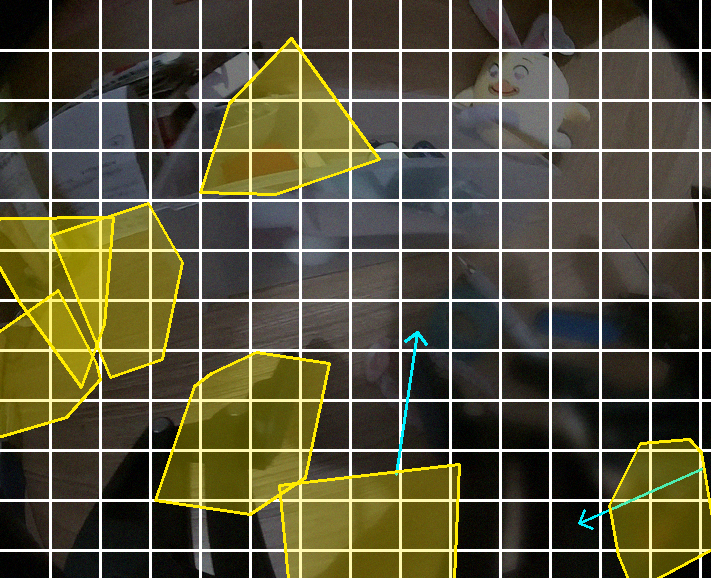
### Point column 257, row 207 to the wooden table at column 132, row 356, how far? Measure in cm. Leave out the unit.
12.3

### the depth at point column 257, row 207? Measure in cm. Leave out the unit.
10.9

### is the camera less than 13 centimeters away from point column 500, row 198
No

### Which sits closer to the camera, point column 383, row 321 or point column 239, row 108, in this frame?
point column 383, row 321

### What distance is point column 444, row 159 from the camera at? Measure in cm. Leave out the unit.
12.3

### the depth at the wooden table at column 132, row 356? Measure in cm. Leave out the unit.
12.4

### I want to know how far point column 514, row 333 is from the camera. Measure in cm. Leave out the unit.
13.4

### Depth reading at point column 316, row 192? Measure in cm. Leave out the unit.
11.4

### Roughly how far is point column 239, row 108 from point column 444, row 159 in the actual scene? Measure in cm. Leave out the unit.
18.5

